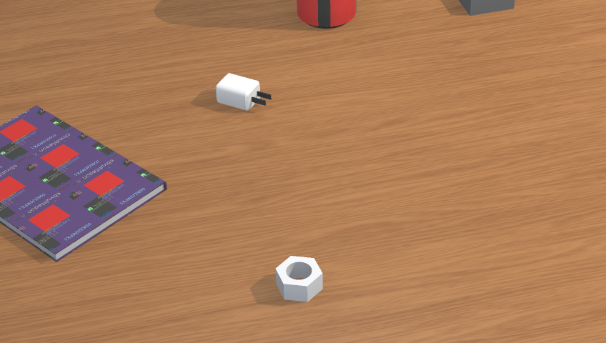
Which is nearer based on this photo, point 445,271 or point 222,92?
point 445,271

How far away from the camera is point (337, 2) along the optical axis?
1.457m

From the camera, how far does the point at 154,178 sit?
4.071ft

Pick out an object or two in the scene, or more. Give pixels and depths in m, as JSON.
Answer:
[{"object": "book", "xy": [64, 184], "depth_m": 1.237}, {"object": "nut", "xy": [301, 286], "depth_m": 1.096}]

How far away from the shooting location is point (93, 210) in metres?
1.202

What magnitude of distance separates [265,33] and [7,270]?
0.484 m

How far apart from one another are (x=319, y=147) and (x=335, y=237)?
148 mm

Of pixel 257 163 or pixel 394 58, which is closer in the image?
pixel 257 163

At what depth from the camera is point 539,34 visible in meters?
1.461

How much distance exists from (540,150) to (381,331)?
321mm

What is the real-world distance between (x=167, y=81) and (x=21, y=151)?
0.204m

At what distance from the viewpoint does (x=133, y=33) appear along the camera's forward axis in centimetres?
148.7

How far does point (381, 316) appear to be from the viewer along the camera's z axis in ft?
3.577

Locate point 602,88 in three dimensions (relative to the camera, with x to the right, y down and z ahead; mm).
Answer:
(343, -94, 1367)

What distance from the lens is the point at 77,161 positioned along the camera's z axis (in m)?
1.267

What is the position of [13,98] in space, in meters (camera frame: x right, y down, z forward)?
(-0.335, -0.084, 1.381)

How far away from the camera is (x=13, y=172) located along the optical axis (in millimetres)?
1254

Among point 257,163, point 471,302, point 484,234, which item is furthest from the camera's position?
point 257,163
